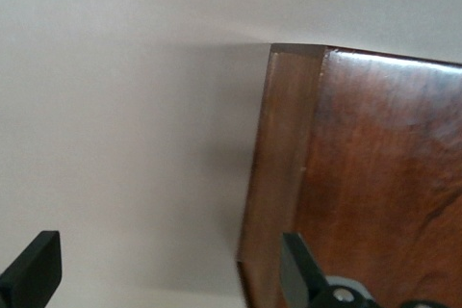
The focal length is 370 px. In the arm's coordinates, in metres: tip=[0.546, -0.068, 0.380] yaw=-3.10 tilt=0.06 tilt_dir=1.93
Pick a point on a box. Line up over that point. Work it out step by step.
Box: pixel (383, 183)
Spot straight below the gripper: (181, 114)
Gap right in the image ~ 0.192 m
Gap up in the image ~ -0.037 m
Image right, in the arm's axes = (cos(yaw), sin(yaw)) = (cos(-3.10), sin(-3.10)) = (-0.999, -0.042)
Image up, in the arm's axes = (-sin(yaw), cos(yaw)) = (0.042, -0.999)
Move = gap right * image right + gap up * image up = 0.192 * (-0.999, -0.042) + (-0.037) * (0.042, -0.999) = (-0.193, 0.029) m
Target = tip + move = (0.546, -0.068) + (-0.193, 0.029) = (0.353, -0.039) m
Distance to move = sqrt((-0.193)**2 + 0.029**2) = 0.195 m
Lined up already (within 0.02 m)? 0.195 >= 0.02, so no
